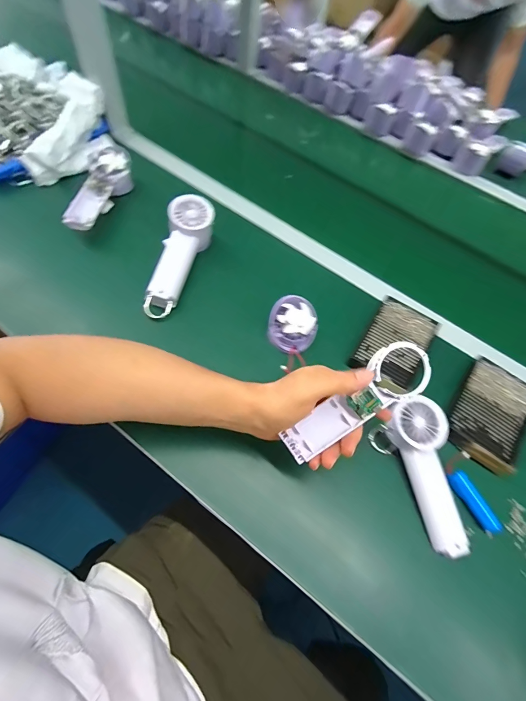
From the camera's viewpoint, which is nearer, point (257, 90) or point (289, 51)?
point (289, 51)

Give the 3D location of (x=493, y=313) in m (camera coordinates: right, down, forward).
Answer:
(0.766, -0.123, 1.101)

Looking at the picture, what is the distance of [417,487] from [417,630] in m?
0.14

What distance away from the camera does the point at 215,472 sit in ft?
1.41

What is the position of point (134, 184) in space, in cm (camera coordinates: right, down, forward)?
(-23.6, -30.6, 60.9)

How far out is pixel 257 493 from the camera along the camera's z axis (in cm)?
43.4

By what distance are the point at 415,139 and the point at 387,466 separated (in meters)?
0.74

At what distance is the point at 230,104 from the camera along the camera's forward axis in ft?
3.32

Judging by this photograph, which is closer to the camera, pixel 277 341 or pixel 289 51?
pixel 277 341

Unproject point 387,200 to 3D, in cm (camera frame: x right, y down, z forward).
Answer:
(42.2, -50.9, 112.2)

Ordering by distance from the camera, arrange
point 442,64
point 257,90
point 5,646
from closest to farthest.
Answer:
point 5,646, point 257,90, point 442,64

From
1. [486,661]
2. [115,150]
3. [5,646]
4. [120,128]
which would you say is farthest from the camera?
[120,128]

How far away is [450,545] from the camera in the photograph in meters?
0.36

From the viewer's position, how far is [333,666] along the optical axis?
564 mm

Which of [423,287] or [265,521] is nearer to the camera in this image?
[265,521]

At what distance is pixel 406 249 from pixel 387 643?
114.6 cm

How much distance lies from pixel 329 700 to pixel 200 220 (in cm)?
68.6

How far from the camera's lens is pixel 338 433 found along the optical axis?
0.35 meters

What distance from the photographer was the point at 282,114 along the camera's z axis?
97.1 centimetres

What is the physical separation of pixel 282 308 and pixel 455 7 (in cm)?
163.7

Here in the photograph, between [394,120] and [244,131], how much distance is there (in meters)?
0.47

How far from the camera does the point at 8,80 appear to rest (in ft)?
2.05

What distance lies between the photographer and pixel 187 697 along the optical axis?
1.132 ft
